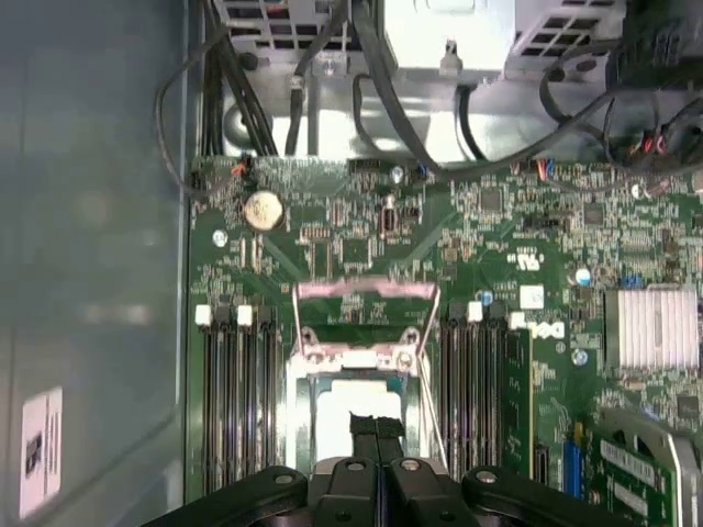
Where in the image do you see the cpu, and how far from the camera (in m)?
(335, 422), 0.224 m

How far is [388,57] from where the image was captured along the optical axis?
0.161 metres

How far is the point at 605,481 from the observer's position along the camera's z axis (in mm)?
203

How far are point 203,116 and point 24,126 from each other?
0.481 ft

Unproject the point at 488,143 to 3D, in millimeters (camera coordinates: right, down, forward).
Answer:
(81, -74, 255)

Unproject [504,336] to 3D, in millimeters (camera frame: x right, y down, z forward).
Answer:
(82, 35, 229)

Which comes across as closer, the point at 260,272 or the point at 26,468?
the point at 26,468

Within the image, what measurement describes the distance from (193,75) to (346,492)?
228mm

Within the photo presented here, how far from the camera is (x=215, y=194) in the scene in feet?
0.769

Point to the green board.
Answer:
[527, 231]

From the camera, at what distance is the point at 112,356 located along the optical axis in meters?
0.158

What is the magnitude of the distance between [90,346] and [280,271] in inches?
4.17

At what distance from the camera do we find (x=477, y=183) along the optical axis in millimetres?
240

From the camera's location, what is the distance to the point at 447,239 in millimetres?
238

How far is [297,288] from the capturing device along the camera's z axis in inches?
9.00

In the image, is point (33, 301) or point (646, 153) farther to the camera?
point (646, 153)

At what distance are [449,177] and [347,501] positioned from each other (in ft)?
0.564

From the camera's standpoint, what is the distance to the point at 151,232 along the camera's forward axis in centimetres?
19.1

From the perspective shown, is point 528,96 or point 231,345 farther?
point 528,96
